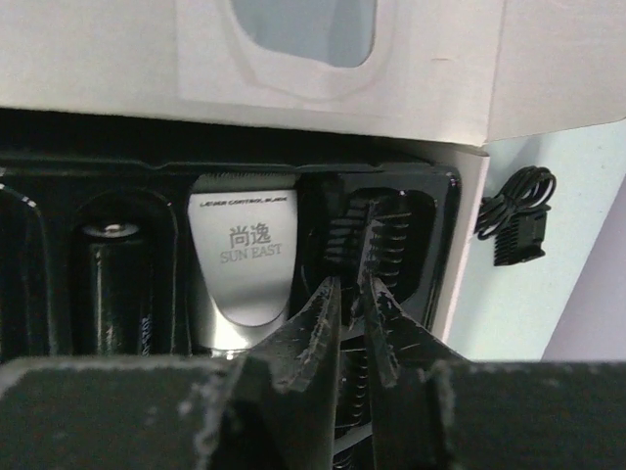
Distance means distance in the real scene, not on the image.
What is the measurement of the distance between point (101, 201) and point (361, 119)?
0.070 m

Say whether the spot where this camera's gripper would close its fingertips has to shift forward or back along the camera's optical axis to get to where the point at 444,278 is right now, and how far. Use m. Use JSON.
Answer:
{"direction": "forward", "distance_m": 0.039}

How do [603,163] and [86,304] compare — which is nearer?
[86,304]

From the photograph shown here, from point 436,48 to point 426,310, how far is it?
111 millimetres

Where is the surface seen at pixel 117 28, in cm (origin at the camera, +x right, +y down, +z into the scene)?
(-3.5, -3.7, 7.8)

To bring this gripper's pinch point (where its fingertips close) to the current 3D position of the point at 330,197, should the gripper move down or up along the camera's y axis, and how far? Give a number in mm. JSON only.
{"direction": "up", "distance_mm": 30}

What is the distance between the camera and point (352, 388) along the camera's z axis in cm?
18.1

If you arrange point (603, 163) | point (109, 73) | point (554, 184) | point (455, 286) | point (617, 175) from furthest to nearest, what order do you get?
point (617, 175)
point (603, 163)
point (554, 184)
point (455, 286)
point (109, 73)

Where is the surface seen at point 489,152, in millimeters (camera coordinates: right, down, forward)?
(125, -58, 286)

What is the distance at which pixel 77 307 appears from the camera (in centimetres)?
10.0

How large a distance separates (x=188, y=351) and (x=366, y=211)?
70mm

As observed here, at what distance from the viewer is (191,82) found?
8.9 centimetres

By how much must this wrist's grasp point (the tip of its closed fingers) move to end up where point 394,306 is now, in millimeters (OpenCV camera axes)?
(7, 1, -40)

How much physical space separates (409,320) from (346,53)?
72mm

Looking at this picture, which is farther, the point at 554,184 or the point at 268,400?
the point at 554,184

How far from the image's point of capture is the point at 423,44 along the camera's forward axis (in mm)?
130

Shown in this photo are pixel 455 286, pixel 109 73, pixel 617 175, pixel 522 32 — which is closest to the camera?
pixel 109 73

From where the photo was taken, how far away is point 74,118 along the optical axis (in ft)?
0.289

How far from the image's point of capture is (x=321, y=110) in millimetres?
111

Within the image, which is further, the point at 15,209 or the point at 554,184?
the point at 554,184

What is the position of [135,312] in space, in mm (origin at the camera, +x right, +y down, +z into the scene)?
(-44, 19, 109)

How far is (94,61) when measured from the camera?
0.255 feet

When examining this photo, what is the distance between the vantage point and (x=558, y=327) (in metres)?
0.580

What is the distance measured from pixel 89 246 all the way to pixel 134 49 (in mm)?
44

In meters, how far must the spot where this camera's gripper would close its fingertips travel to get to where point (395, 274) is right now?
0.028

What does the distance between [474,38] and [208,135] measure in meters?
0.103

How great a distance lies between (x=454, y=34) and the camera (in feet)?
0.453
